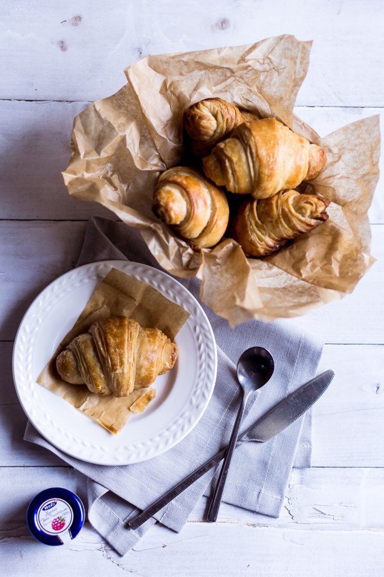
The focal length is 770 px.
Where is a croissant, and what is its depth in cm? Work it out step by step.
Location: (263, 160)
Edge pixels: (202, 164), (325, 154)
Apparent size = sqrt((325 - 202)^2 + (164 - 154)^2) = 123 px
Real size ≈ 8.7 cm
Distance = focal length * real size / apparent size = 770 * 8.7 / 123 = 54.5 cm
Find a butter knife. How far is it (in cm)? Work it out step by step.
Location: (252, 434)
Edge pixels: (127, 527), (333, 375)
Apparent size = sqrt((333 - 127)^2 + (527 - 375)^2) = 256 px
Real size ≈ 21.6 cm
Distance = focal length * real size / apparent size = 770 * 21.6 / 256 = 65.0 cm
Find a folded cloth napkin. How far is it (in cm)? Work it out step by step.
Location: (211, 430)
Edge pixels: (178, 529), (197, 280)
Apparent size = sqrt((197 - 178)^2 + (529 - 280)^2) = 250 px
Real size ≈ 21.3 cm
Distance = focal length * real size / apparent size = 770 * 21.3 / 250 = 65.6 cm
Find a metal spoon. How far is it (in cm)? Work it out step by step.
Location: (248, 383)
Edge pixels: (210, 520), (262, 346)
Apparent size = sqrt((262 - 210)^2 + (520 - 346)^2) = 182 px
Real size ≈ 15.3 cm
Distance = focal length * real size / apparent size = 770 * 15.3 / 182 = 64.7 cm
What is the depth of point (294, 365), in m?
0.661
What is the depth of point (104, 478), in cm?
63.6
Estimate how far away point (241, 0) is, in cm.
65.1
